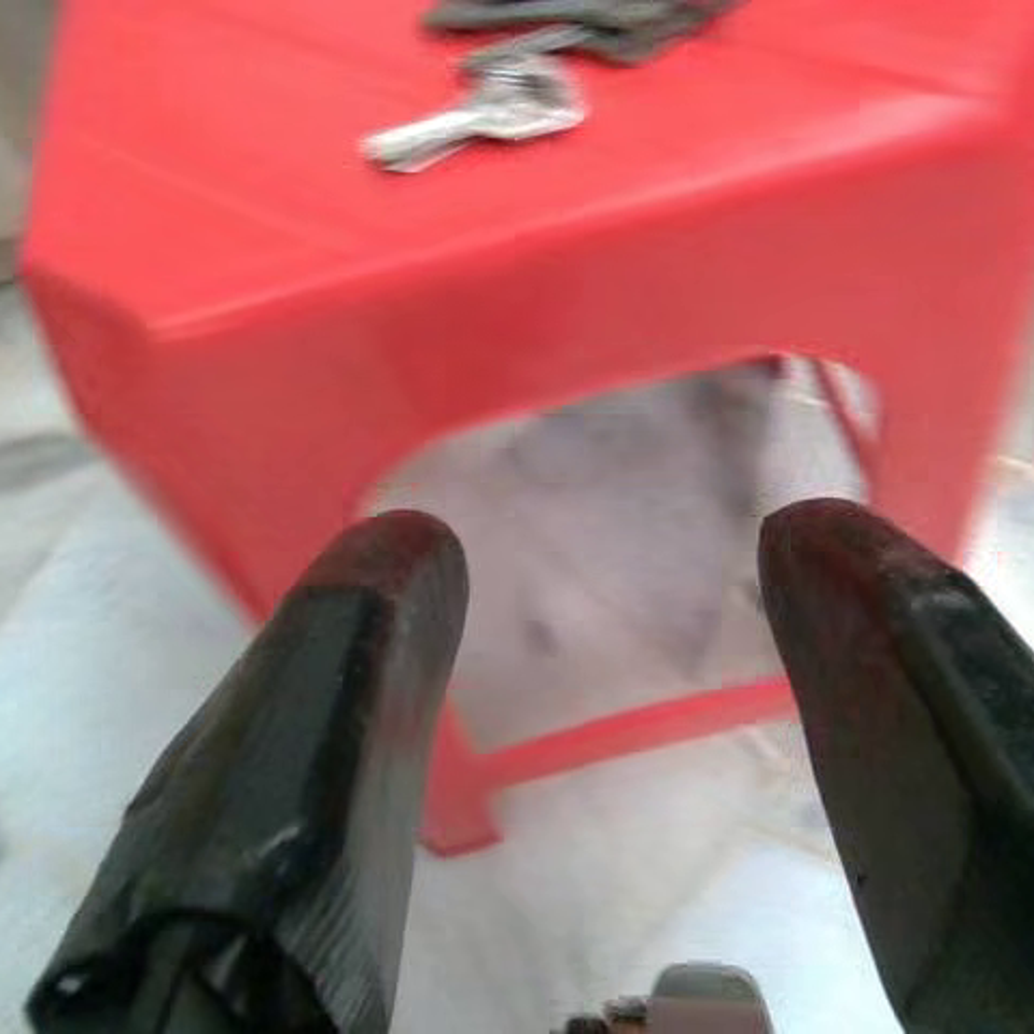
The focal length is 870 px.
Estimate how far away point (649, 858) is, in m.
0.537
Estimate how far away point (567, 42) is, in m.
0.199
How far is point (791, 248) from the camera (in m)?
0.187
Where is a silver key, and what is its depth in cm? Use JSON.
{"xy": [524, 98], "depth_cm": 19.1}
